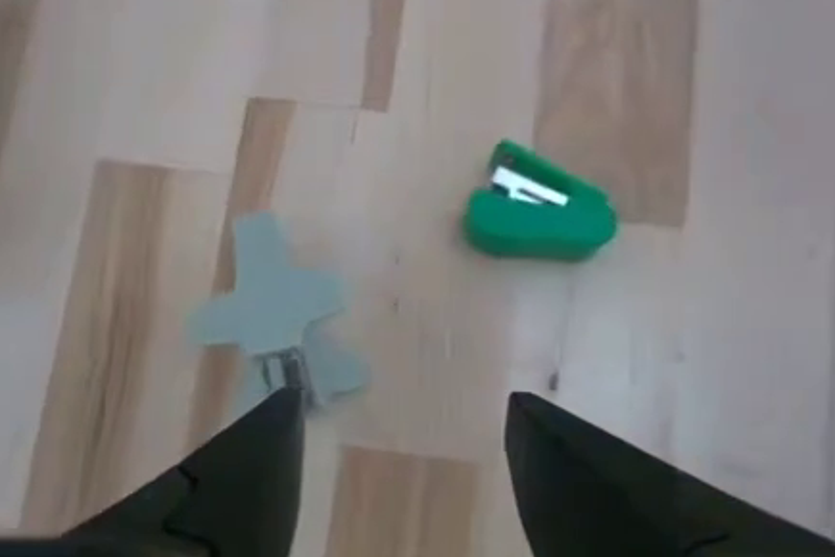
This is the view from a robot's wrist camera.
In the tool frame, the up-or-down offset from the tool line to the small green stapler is 0.8 inches up.
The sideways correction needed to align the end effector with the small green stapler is 1.6 inches right.
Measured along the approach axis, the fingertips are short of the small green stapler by 2.7 inches.
